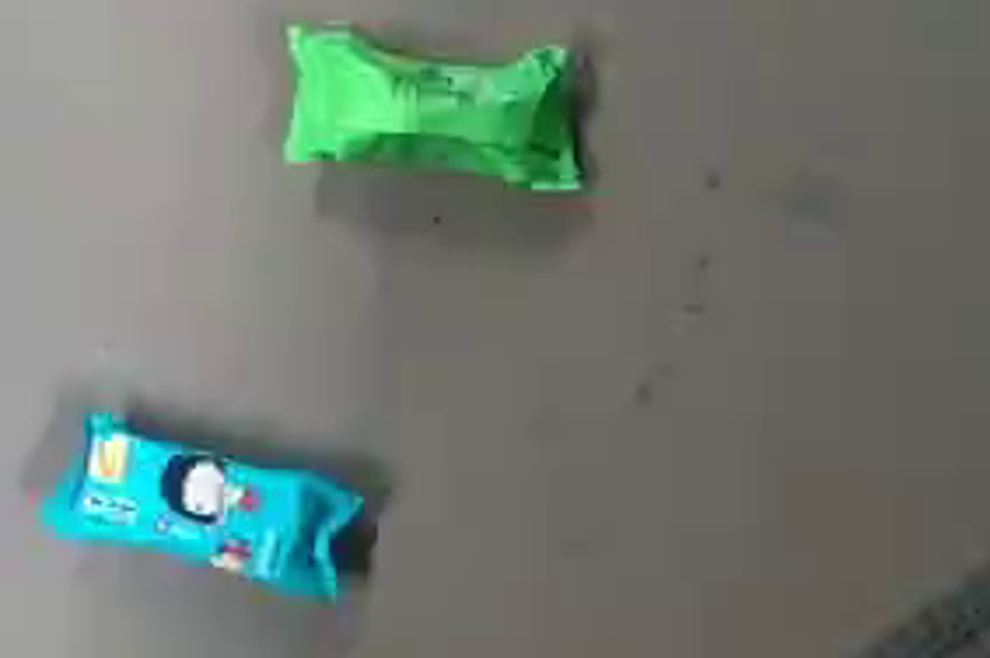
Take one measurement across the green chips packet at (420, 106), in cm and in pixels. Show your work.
Physical size ≈ 11.8 cm
Edges: (296, 95), (572, 121)
Size in the image = sqrt((572 - 296)^2 + (121 - 95)^2) = 277 px
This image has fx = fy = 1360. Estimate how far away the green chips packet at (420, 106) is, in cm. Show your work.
Distance from the camera = focal length * physical size / size in the image = 1360 * 11.8 / 277 = 57.9 cm
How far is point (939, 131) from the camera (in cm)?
58.0
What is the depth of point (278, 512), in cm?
57.2
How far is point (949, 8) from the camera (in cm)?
57.5
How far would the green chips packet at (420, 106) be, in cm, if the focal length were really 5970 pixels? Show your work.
Distance from the camera = focal length * physical size / size in the image = 5970 * 11.8 / 277 = 254.3 cm
